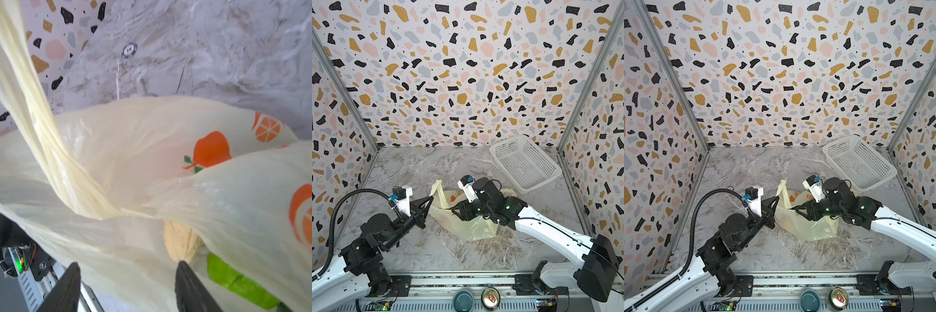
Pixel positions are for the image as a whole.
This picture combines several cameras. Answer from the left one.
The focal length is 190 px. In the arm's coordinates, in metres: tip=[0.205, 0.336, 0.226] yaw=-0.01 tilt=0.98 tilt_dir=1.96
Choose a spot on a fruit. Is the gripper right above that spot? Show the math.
Fruit: pixel (241, 281)
Going straight down, the gripper lands at: (200, 257)
Offset right in the image ≈ 0.044 m
Offset up in the image ≈ -0.018 m
Image right, in the arm's axes = (cos(yaw), sin(yaw)) = (cos(-0.01), sin(-0.01)) = (1.000, -0.010)
Image up, in the arm's axes = (-sin(yaw), cos(yaw)) = (0.010, 1.000)
Move = offset right * image right + offset up * image up = 0.044 * (1.000, -0.010) + (-0.018) * (0.010, 1.000) = (0.044, -0.018) m
Target = tip + move = (0.205, 0.336) + (0.044, -0.018) = (0.249, 0.318) m
Length of the move = sqrt(0.044^2 + (-0.018)^2) = 0.048 m
Lined up (within 0.02 m)? 0.048 >= 0.02, so no
